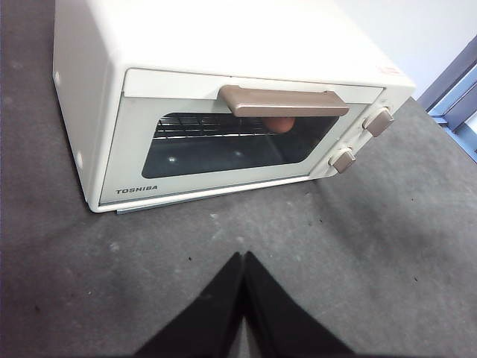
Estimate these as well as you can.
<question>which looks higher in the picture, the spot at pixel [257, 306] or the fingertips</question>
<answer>In the picture, the fingertips appear higher than the spot at pixel [257, 306].</answer>
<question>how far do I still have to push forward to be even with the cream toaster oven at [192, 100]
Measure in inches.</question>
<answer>It's 7 inches.</answer>
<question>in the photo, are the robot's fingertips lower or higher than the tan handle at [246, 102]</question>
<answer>In the photo, the robot's fingertips appear lower than the tan handle at [246, 102].</answer>
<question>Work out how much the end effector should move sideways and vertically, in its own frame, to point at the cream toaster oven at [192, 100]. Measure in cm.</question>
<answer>Go 4 centimeters to the left and 4 centimeters up.</answer>
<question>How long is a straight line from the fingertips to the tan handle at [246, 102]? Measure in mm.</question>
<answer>That's about 164 millimeters.</answer>
